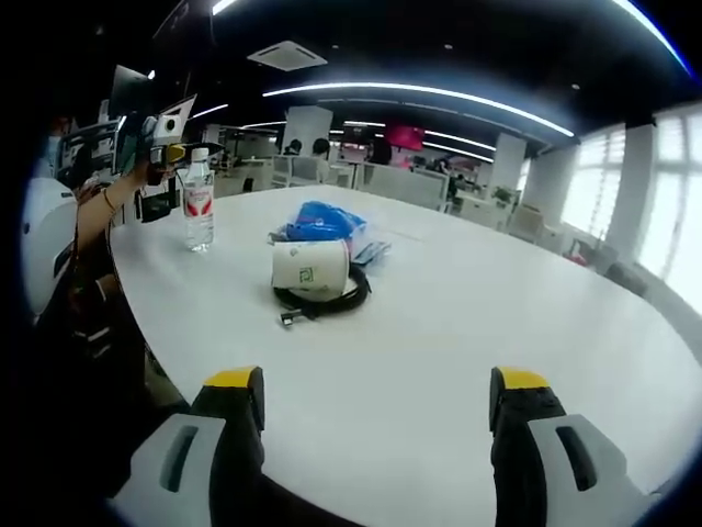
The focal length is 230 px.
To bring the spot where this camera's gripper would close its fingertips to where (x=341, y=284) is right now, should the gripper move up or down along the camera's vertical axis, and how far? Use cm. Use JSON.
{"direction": "up", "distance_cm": 3.2}

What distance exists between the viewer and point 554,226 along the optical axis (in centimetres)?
265.9

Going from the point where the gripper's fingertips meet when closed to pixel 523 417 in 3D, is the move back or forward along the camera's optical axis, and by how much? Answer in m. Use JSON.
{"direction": "back", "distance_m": 0.071}

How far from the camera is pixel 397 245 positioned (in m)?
0.533

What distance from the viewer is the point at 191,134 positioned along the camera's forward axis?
3.810 meters

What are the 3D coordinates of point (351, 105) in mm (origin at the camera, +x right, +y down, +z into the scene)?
(-351, -3635, 4332)

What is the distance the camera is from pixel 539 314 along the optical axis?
34.9cm

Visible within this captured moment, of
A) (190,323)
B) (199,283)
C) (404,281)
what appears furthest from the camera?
(404,281)

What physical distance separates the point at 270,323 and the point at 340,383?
105 millimetres

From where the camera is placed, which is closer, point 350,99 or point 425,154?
point 350,99

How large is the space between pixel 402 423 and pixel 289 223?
385mm

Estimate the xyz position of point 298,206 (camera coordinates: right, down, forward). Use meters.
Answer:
(-0.223, -0.192, 0.716)

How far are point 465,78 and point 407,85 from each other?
1.080 metres

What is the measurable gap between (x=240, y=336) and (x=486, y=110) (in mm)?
5022

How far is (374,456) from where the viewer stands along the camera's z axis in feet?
0.404

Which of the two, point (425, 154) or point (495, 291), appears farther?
point (425, 154)

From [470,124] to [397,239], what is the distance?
5.209 m

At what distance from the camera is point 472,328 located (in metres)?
0.287

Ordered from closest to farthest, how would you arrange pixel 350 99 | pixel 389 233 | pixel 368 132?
pixel 389 233 → pixel 350 99 → pixel 368 132

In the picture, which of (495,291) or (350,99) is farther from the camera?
(350,99)

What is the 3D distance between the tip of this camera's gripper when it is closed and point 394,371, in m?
0.091

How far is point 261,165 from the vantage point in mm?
3838

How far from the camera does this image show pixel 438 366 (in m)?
0.217

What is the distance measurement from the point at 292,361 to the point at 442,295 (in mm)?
254

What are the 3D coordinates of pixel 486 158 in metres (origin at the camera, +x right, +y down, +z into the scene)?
(2.690, -2.406, 4.284)

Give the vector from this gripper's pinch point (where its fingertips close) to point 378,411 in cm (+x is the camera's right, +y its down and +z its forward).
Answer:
(-0.1, 6.4, 3.4)

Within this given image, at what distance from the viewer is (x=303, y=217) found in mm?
428
